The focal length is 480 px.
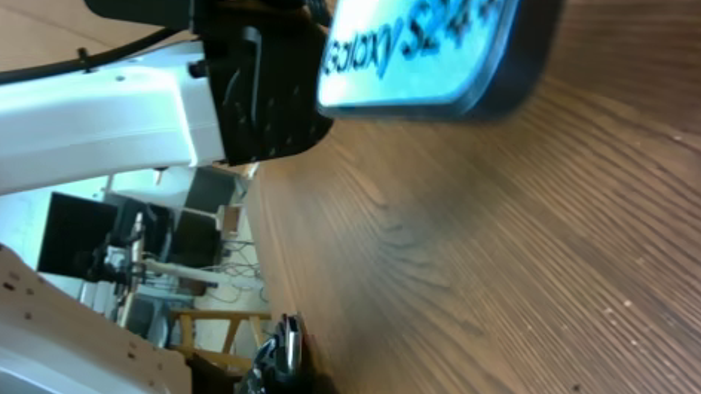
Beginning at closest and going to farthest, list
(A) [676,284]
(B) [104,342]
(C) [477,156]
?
(A) [676,284] < (B) [104,342] < (C) [477,156]

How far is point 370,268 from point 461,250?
0.128m

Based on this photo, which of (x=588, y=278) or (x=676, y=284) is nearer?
(x=676, y=284)

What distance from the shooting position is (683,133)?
262 millimetres

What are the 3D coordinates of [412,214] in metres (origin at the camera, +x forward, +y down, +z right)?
(0.447, 0.017, 0.055)

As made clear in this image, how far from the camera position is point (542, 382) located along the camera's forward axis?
0.946ft

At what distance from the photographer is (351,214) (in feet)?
1.809

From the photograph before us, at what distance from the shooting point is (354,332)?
0.483m

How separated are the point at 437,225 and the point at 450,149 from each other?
6.6 centimetres

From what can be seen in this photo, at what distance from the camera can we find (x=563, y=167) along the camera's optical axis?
0.319m

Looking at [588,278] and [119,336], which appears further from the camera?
[119,336]

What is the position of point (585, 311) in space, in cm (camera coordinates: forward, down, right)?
(27.9, 6.4, 13.0)

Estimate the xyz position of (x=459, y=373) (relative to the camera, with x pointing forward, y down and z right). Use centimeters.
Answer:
(34.6, 12.6, 7.7)

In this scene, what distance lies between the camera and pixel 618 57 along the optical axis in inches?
12.08

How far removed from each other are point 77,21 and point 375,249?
2.273 feet

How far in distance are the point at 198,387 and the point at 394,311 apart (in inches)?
7.27

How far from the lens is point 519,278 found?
1.066 ft

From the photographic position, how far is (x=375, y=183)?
0.521 meters

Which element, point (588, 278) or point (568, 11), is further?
point (568, 11)

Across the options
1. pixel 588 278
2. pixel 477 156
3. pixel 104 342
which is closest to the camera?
pixel 588 278

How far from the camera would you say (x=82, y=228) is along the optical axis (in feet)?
10.484

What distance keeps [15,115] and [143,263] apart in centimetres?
331.9

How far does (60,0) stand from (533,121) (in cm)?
81.2
